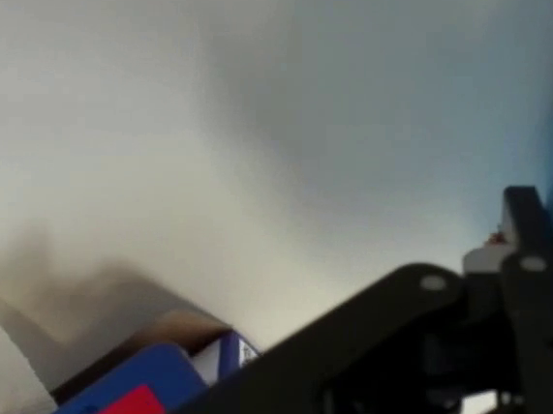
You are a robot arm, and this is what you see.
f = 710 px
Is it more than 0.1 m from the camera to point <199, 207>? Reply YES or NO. YES
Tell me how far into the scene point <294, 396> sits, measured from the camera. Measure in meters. 0.096 m
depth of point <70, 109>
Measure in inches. 7.9 in
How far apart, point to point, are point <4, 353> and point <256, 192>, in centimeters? 8.3 cm
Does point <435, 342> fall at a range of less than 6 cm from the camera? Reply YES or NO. NO
